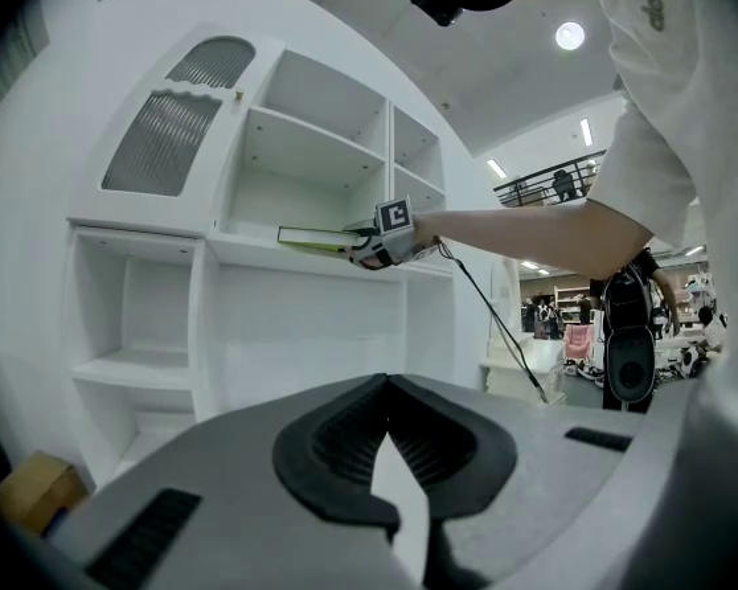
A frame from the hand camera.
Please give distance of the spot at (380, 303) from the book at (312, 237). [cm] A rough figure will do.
46 centimetres
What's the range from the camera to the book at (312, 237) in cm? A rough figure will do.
38 centimetres
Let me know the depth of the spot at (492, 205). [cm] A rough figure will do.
151 centimetres
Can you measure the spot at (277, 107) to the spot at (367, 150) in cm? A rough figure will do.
46 centimetres
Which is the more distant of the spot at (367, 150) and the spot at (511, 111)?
the spot at (511, 111)
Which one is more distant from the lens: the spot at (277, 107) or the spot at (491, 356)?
the spot at (491, 356)
